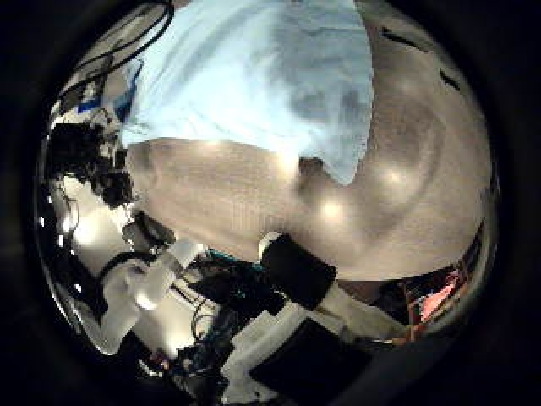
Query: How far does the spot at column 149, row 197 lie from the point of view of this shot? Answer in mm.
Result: About 300 mm
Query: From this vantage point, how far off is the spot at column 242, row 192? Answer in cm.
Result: About 18.6 cm
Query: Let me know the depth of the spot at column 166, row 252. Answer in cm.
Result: About 35.2 cm
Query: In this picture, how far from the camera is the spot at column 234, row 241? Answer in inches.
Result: About 9.8 in
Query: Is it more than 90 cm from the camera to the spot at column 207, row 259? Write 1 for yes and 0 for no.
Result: 0
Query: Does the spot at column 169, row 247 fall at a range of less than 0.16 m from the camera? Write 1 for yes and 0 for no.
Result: 0
